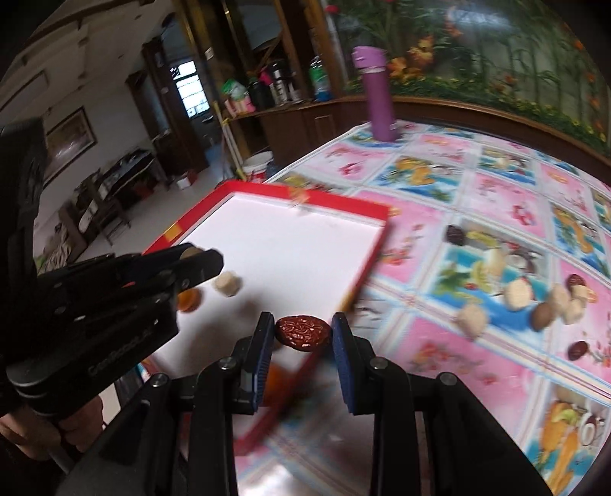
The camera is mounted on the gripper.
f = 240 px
**How far back from the lens is the point at column 449, row 392? Measure in cm.**
6 cm

**How far back from the lens is the point at column 139, row 137? Measure in cm.**
341 cm

**How far back from the lens is the point at column 200, row 300? Measure in cm.**
22 cm

**How far back from the lens is the point at column 204, row 180? Measure in cm.**
287 cm

**How far back from the lens is the point at column 335, row 126? Measure in cm.**
133 cm

**How far back from the lens is the point at column 169, row 137? Measure in cm.**
308 cm

**Checking: how far is the point at column 193, row 361 from my camera right now? Measure in cm.**
18 cm

